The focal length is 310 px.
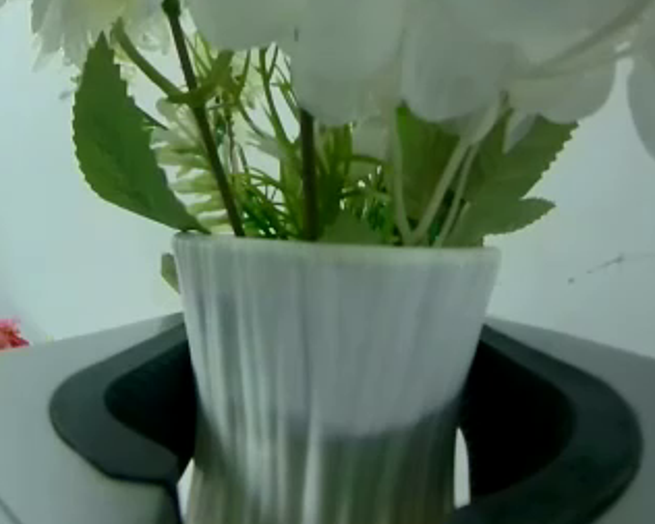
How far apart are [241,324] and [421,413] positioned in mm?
44

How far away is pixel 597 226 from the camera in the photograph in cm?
16.6

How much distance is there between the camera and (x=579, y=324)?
0.605 feet

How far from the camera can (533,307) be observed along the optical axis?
0.195 m

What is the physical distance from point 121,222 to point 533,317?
17.24 inches

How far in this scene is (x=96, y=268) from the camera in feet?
1.346

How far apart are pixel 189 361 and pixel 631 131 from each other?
260 millimetres

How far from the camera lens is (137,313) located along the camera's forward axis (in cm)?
37.9

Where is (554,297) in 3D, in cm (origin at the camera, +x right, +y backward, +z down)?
(15.0, -18.8, 3.2)

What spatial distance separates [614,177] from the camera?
0.154m

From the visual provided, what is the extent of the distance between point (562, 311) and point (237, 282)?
219 millimetres

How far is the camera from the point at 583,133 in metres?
0.155

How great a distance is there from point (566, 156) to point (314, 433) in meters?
0.210

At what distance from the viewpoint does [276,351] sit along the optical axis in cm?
6.0

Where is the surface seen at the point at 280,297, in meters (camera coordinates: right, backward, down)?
(-0.008, -0.056, 0.006)

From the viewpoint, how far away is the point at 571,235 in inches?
6.89

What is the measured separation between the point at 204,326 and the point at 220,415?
0.022m

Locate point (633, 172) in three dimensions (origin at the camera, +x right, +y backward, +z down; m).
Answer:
(0.200, -0.148, -0.043)
